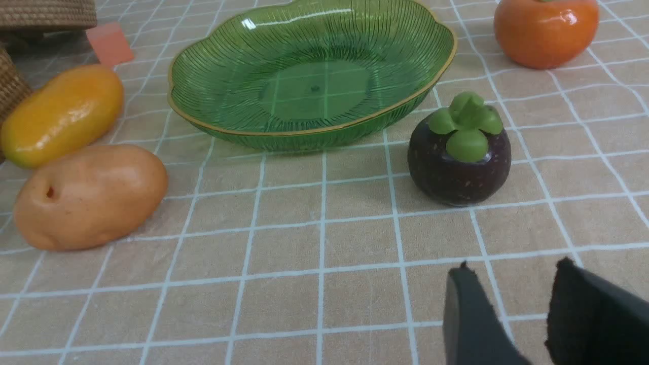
Taking depth into account, what's the distance between the surface at 392,70 and the mangosteen at 459,151? (Unit: cm) Use a full sentence. Answer: The estimated distance from the mangosteen at 459,151 to the surface at 392,70 is 19.5 centimetres.
Please report the distance between the lens and the surface at 96,131. (Unit: cm) Use a full sentence. Answer: The surface at 96,131 lies at roughly 39.5 centimetres from the camera.
How far into the scene is the mangosteen at 459,151, counting from the camera? (Unit: cm) Use a full sentence. Answer: The camera is separated from the mangosteen at 459,151 by 26.2 centimetres.
Give me the depth of the surface at 203,44. (Unit: cm) Use a full sentence. Answer: The photo places the surface at 203,44 at a depth of 45.1 centimetres.
Looking at this photo, what's the depth of the surface at 86,315? (Unit: cm) Use a full sentence. Answer: In this image, the depth of the surface at 86,315 is roughly 27.7 centimetres.
Would the surface at 195,244 be more than 10 centimetres from the camera in this shot? (yes/no) Answer: yes
What's the depth of the surface at 454,124 in this frame? (Unit: cm) Use a full sentence. Answer: Seen from the camera, the surface at 454,124 lies at a depth of 26.6 centimetres.
What's the distance from my viewpoint to the surface at 392,70? (Unit: cm) Use a full sentence. Answer: Seen from the camera, the surface at 392,70 lies at a depth of 43.4 centimetres.
